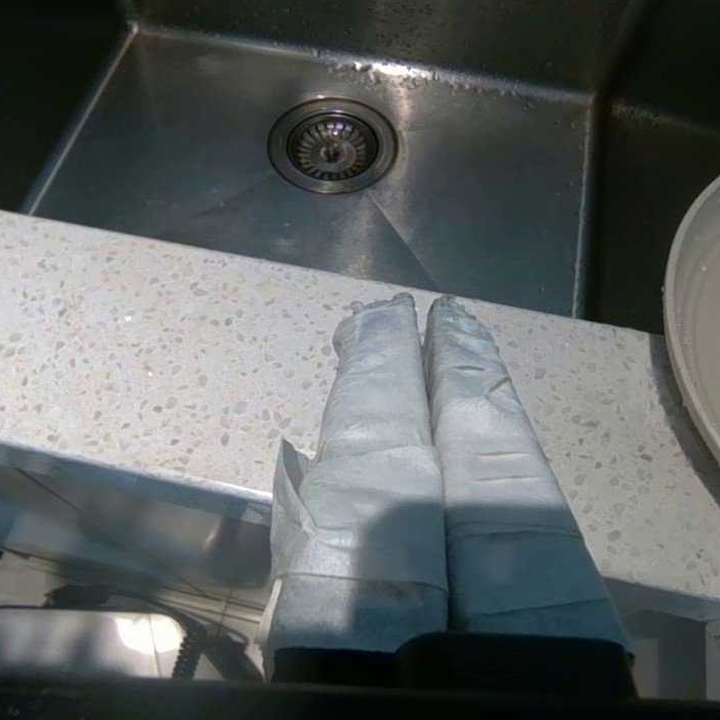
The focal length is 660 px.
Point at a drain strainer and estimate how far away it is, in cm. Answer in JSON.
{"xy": [331, 136], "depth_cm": 59.1}
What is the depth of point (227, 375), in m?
0.253
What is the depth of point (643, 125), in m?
0.464
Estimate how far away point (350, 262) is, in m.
0.532
